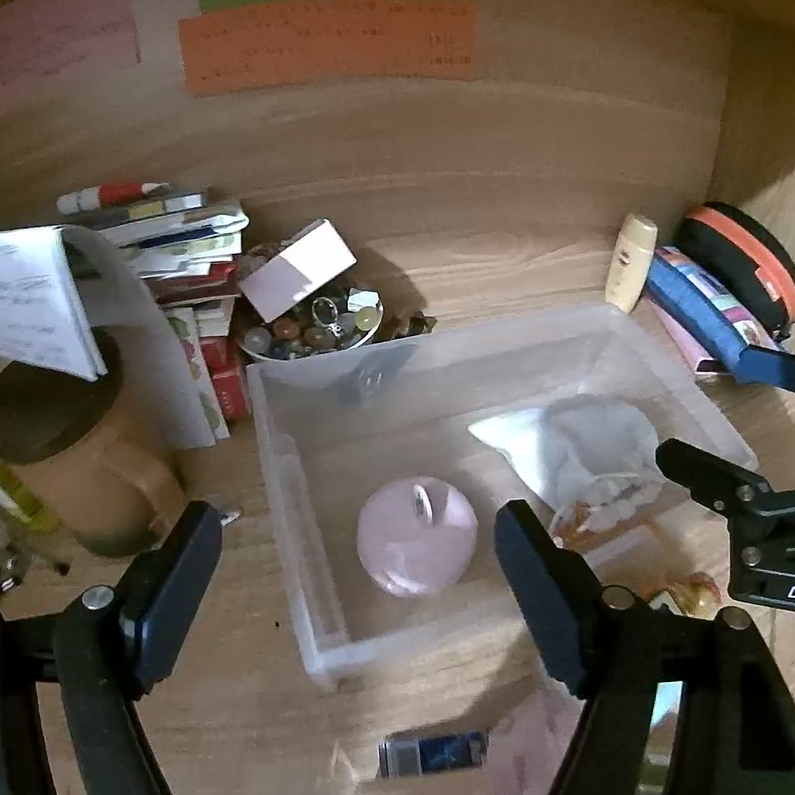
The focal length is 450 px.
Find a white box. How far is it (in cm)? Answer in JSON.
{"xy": [297, 269], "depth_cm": 27.5}
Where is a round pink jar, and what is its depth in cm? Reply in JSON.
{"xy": [417, 536], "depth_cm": 20.1}
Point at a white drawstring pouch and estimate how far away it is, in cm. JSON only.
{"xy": [591, 445], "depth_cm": 23.2}
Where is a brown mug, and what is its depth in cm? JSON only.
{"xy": [81, 451], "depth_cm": 17.2}
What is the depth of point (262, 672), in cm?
19.1
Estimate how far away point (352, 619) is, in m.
0.21
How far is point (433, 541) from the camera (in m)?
0.20
